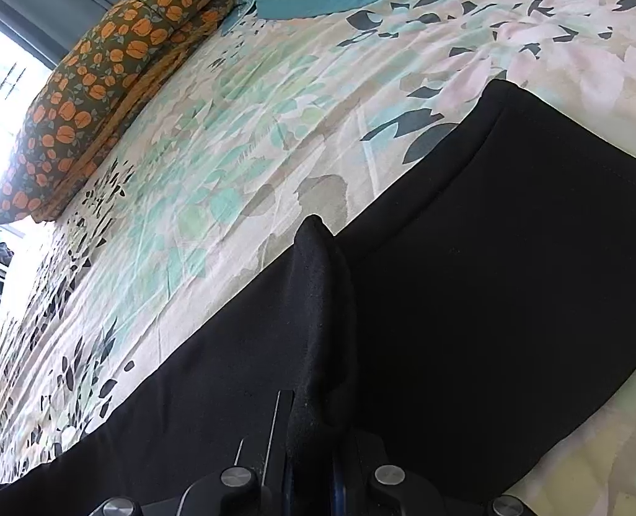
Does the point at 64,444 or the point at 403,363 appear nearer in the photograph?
the point at 403,363

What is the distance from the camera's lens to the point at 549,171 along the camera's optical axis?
12.6 cm

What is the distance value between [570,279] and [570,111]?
0.303ft

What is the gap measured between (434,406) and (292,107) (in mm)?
286

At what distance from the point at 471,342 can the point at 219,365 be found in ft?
0.419

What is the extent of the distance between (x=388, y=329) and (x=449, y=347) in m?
0.027

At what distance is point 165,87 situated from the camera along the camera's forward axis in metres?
0.832

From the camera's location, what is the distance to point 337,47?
34.6 cm

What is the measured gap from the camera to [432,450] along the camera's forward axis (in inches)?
4.25

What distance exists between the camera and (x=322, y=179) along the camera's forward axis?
0.234 metres

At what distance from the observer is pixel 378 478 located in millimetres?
73

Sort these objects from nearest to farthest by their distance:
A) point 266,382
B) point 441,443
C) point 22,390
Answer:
point 441,443, point 266,382, point 22,390

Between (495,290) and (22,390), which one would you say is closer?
(495,290)

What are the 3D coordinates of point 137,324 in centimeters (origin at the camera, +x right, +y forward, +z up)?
(-16.5, 31.8, -5.8)

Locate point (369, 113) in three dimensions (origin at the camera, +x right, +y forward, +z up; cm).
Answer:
(3.5, 24.3, 9.8)

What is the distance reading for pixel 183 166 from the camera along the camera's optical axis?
1.463 feet

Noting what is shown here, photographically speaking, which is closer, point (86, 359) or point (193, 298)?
point (193, 298)

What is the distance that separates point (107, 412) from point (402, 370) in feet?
0.889

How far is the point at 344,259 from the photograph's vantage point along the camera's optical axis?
0.561ft

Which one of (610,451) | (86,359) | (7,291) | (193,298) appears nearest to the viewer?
(610,451)

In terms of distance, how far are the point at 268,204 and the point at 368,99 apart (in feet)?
0.339

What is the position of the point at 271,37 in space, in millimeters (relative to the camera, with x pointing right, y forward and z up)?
(-70, 527, 350)

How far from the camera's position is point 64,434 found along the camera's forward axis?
322mm
